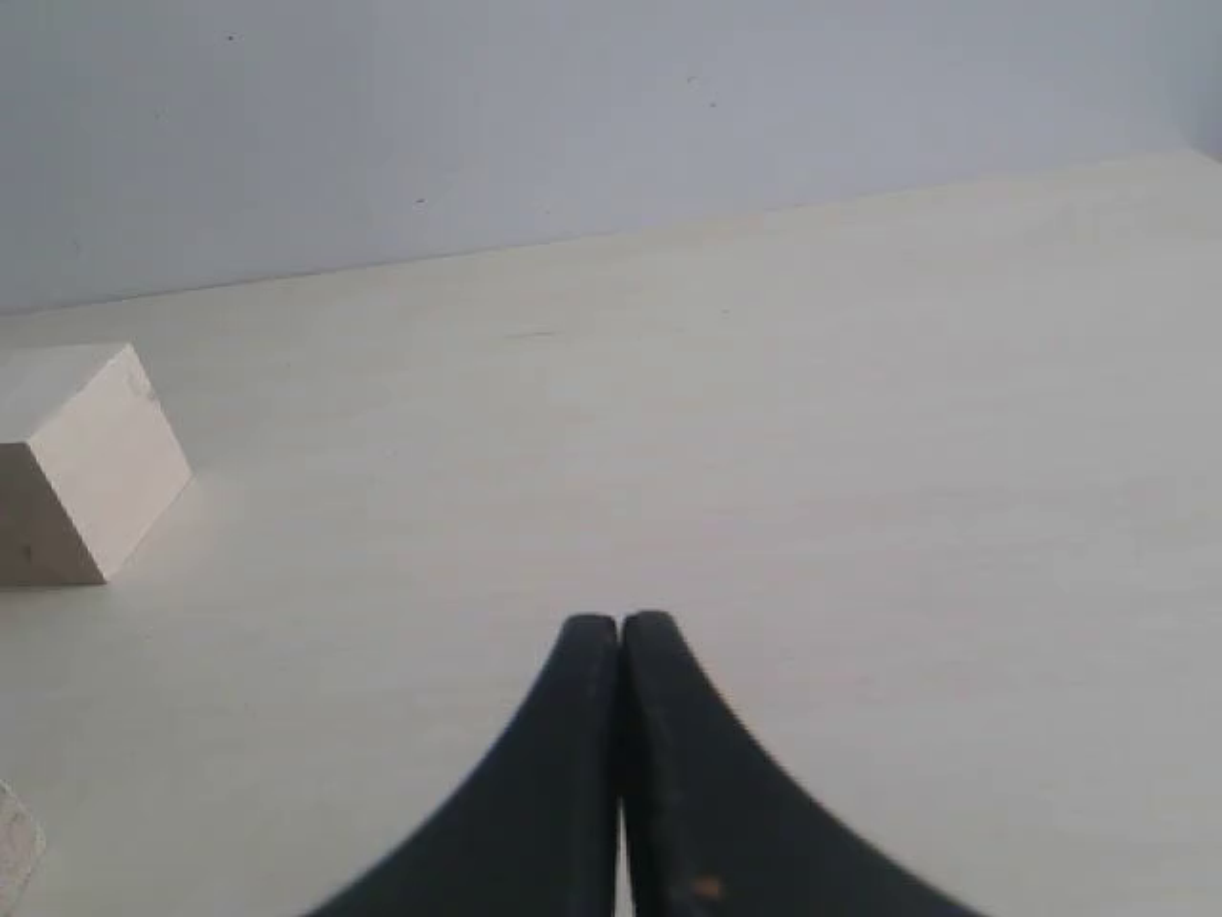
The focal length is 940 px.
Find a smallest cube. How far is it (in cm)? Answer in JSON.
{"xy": [90, 457], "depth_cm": 41.6}
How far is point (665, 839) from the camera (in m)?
0.07
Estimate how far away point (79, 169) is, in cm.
64.4
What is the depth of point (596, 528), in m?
0.41
